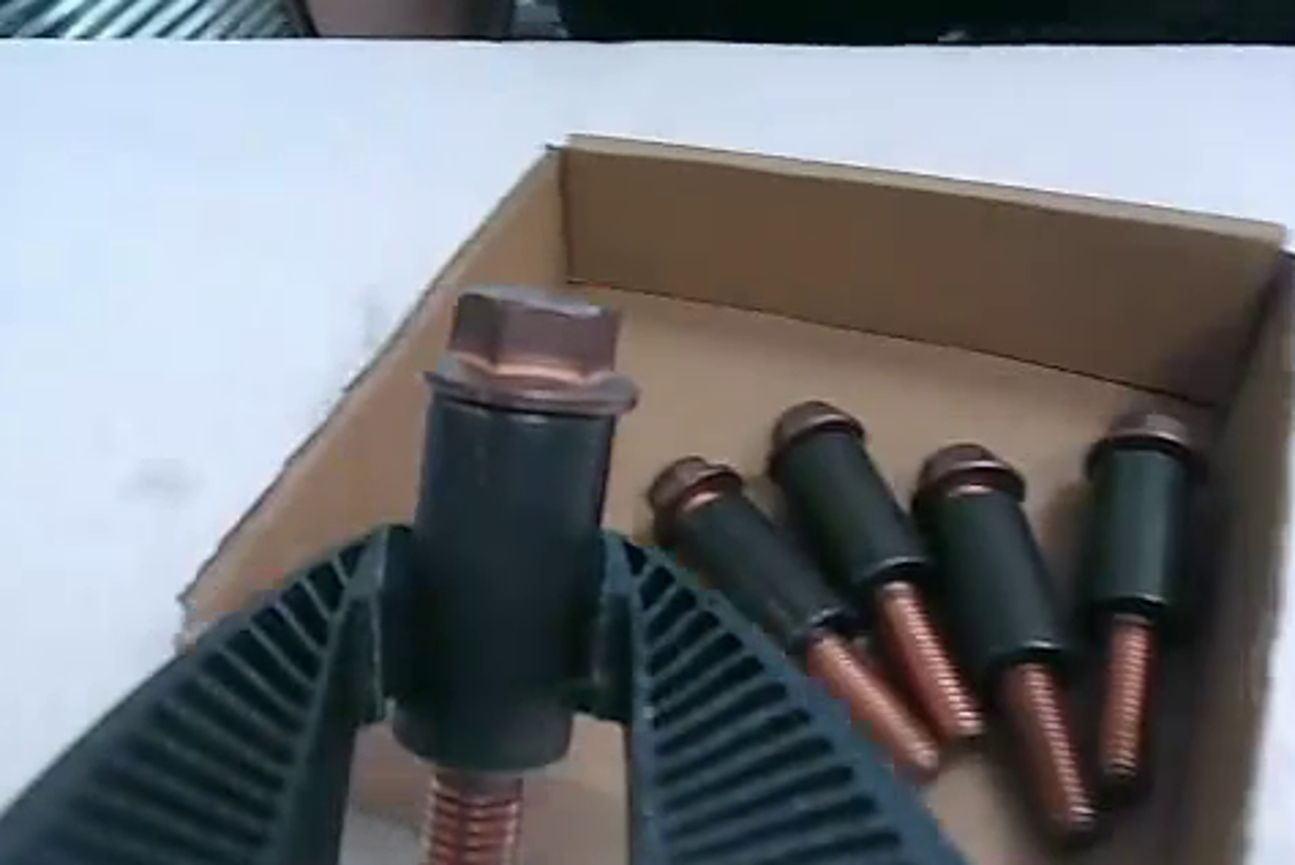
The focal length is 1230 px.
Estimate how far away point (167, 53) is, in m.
0.471
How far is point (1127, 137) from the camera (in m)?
0.329
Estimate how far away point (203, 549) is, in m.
0.270
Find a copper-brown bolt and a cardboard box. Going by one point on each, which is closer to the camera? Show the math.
Copper-brown bolt: at (704, 514), depth ≈ 23.4 cm
Cardboard box: at (1001, 317), depth ≈ 26.4 cm
Depths: 23.4 < 26.4
Closer: copper-brown bolt
